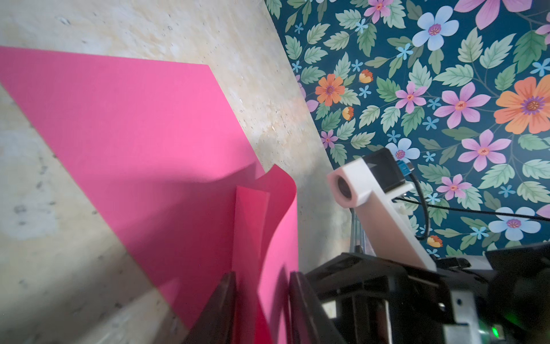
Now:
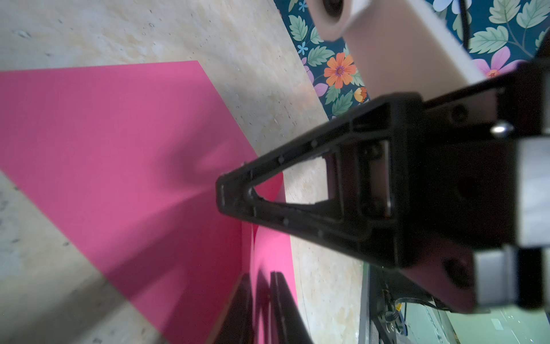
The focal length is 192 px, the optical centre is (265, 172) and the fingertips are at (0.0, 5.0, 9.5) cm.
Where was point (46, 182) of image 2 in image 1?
[79, 154]
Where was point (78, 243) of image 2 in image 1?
[104, 214]
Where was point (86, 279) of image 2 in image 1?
[110, 247]
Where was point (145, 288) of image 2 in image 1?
[160, 264]
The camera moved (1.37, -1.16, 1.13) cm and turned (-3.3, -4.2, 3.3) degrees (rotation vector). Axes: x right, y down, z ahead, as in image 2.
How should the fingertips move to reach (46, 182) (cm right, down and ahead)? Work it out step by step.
In image 1: (79, 154)
Lens distortion: small
Corrected for the turn = (79, 154) rotated by (3.3, 4.2, -3.3) degrees = (103, 154)
Disparity in x = 103 - 46 = 57 px
Pixels from centre = 103 - 265 = -162 px
Depth = (focal length * move right - pixels from centre * move ahead) / disparity = (192 * 1.37 - (-162) * 1.13) / 57 = (263.04 - (-183.06)) / 57 = 446.1 / 57 = 7.8 cm
Right of the camera = (x - centre x) * depth / focal length = (46 - 265) * 7.8 / 192 = -8.9 cm
Down from the camera = (y - centre y) * depth / focal length = (182 - 172) * 7.8 / 192 = 0.4 cm
Offset = (right, down, depth) - fingertips = (-8.9, 0.4, 7.8) - (0.0, 5.0, 9.5) = (-8.9, -4.6, -1.7) cm
Would the fingertips close on that exact spot? no
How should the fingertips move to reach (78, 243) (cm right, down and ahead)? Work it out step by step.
In image 1: (104, 214)
Lens distortion: small
Corrected for the turn = (104, 214) rotated by (3.3, 4.2, -3.3) degrees = (130, 209)
Disparity in x = 130 - 78 = 52 px
Pixels from centre = 130 - 265 = -135 px
Depth = (focal length * move right - pixels from centre * move ahead) / disparity = (192 * 1.37 - (-135) * 1.13) / 52 = (263.04 - (-152.55)) / 52 = 415.59 / 52 = 8.0 cm
Right of the camera ~ -7.8 cm
Down from the camera ~ 2.7 cm
Offset = (right, down, depth) - fingertips = (-7.8, 2.7, 8.0) - (0.0, 5.0, 9.5) = (-7.8, -2.3, -1.5) cm
Would the fingertips close on that exact spot? no
